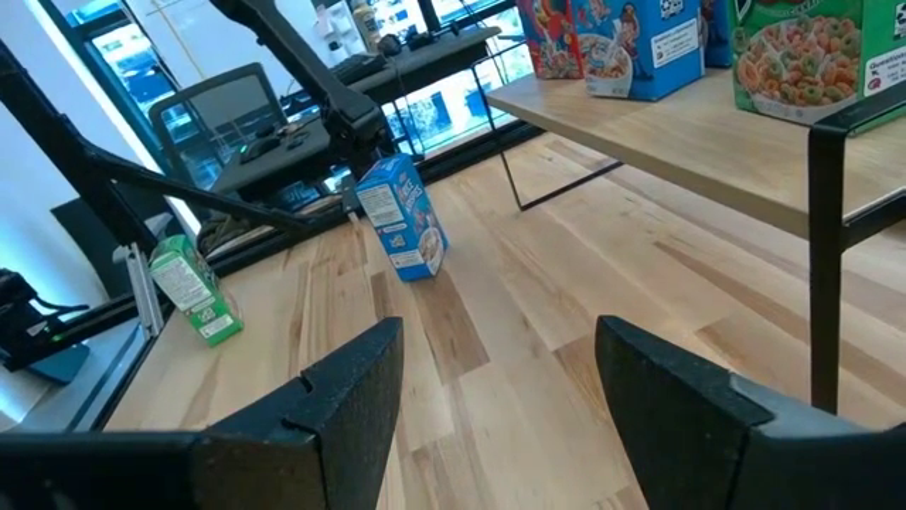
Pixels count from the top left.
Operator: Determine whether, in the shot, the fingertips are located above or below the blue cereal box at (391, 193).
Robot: below
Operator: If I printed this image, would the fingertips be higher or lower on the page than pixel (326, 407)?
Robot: higher
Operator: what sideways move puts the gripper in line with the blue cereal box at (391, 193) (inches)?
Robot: left 3.2 inches
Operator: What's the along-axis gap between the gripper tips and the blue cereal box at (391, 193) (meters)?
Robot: 0.356 meters
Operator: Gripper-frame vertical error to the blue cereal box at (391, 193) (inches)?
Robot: down 1.9 inches
